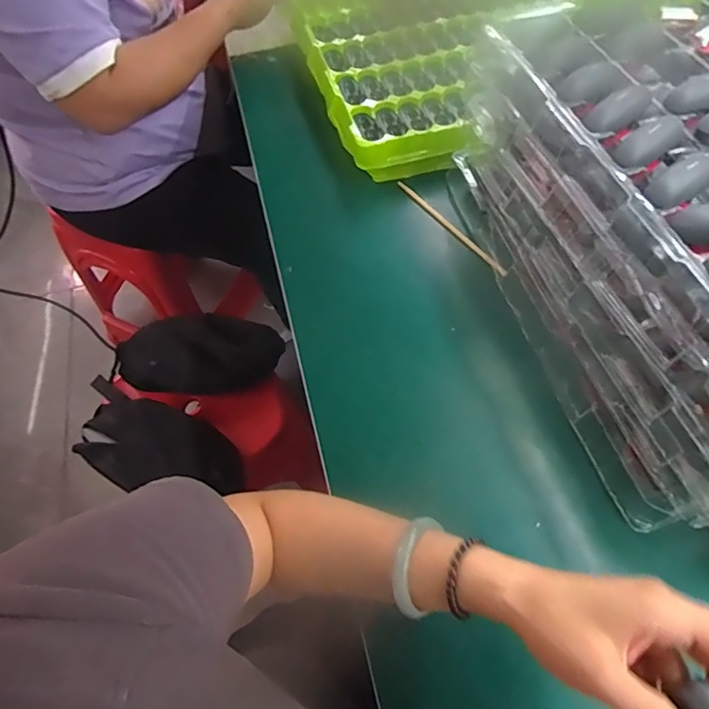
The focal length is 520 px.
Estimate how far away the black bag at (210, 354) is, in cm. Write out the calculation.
Opposite edges: (116, 352), (284, 352)
Actual size ≈ 27.6 cm
Size in the image = 284 - 116 = 168 px
Depth = focal length · actual size / size in the image = 520 · 27.6 / 168 = 85.4 cm
